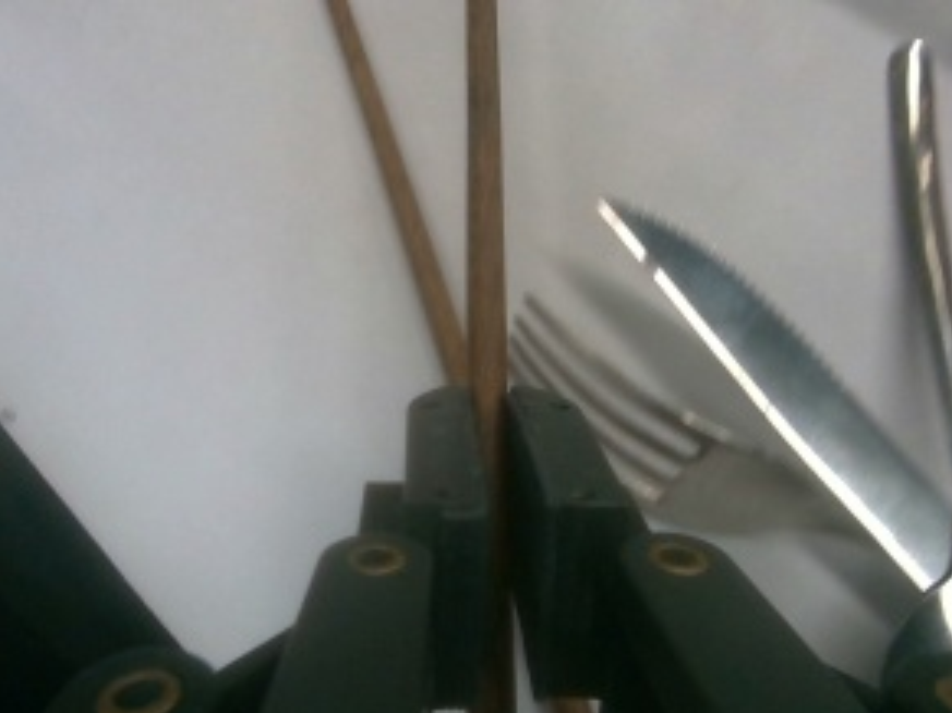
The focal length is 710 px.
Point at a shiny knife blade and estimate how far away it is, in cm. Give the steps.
Position in the image: (855, 462)
Edge pixels: (755, 404), (812, 354)
Apparent size = sqrt((812 - 755)^2 + (404 - 354)^2) = 76 px
Actual size ≈ 1.3 cm
Distance = focal length * actual size / apparent size = 710 * 1.3 / 76 = 12.1 cm
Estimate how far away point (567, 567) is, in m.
0.074
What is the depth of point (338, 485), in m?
0.138
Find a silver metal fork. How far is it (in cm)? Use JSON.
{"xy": [708, 482], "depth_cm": 13.6}
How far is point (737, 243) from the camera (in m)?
0.157
